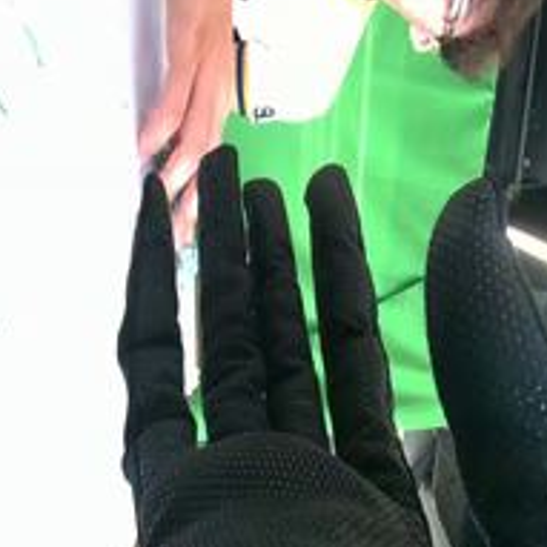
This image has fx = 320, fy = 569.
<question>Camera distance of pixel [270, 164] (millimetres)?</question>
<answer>1503mm.</answer>
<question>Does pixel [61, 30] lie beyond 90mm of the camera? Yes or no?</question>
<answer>Yes.</answer>
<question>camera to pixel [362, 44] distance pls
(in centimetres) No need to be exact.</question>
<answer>146cm.</answer>
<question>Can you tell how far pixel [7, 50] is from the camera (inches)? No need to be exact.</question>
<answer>6in.</answer>
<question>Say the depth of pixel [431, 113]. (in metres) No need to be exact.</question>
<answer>1.48m.</answer>
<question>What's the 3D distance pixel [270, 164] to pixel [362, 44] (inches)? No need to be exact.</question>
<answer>20in.</answer>
